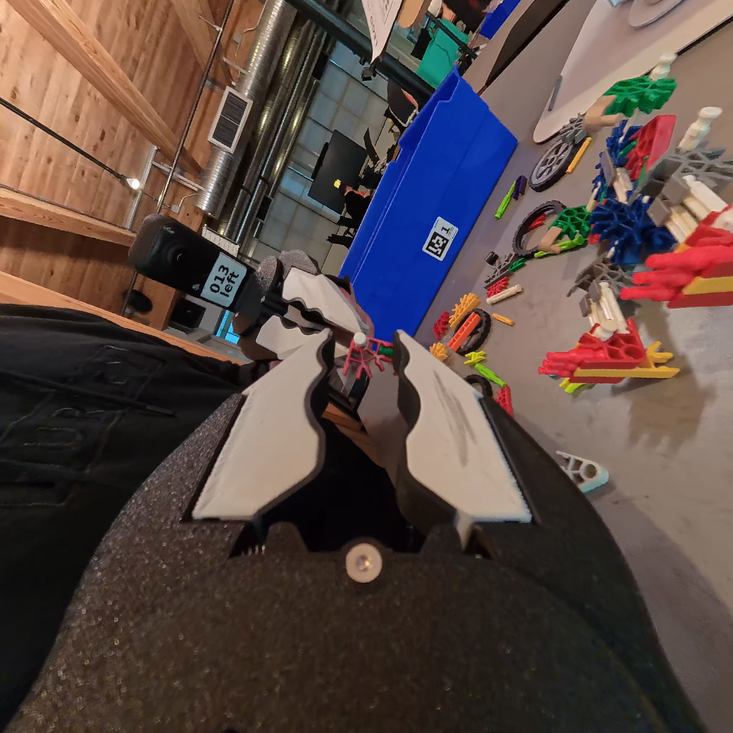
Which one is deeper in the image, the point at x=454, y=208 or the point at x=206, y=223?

The point at x=206, y=223

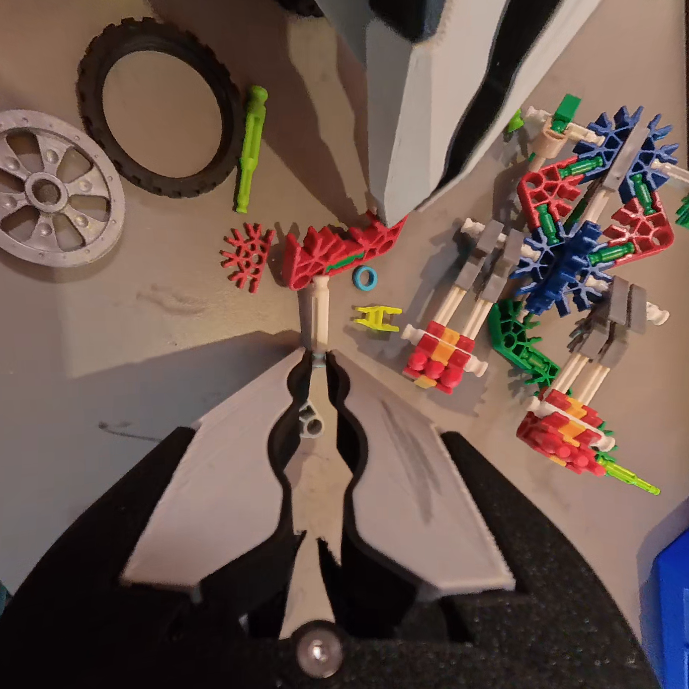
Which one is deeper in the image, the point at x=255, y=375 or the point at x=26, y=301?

The point at x=255, y=375

